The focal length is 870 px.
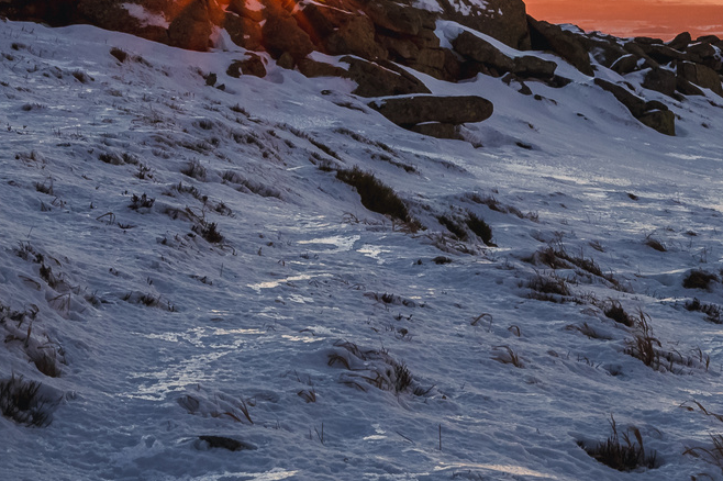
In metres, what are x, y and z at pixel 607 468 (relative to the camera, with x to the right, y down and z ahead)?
(1.63, 1.50, 5.77)

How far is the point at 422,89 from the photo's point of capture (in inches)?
1084

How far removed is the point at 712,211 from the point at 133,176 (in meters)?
12.8

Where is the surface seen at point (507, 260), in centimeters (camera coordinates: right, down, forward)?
(195, 26, 1149)

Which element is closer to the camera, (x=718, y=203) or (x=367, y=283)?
(x=367, y=283)

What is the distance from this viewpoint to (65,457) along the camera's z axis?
5301mm

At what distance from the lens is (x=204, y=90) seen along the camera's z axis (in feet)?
75.6

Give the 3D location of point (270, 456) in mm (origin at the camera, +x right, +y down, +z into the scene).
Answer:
(-492, 1232, 5347)

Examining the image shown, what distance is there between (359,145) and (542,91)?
15145mm

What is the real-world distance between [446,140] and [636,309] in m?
14.3

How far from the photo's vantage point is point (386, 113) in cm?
2489

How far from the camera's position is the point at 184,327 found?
774 cm

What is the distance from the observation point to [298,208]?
44.3ft

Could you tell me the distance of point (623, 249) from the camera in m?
14.3

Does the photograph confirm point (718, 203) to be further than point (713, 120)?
No

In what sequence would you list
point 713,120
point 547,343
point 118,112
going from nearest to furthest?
point 547,343 < point 118,112 < point 713,120

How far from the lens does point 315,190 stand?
15075 mm

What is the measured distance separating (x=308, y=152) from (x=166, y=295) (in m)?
9.48

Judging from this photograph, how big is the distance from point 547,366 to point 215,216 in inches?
215

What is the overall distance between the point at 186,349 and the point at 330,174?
933 centimetres

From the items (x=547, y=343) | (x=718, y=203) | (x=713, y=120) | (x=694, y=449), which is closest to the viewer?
(x=694, y=449)

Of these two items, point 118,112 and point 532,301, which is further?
point 118,112

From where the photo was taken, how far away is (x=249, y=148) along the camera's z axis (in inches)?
647
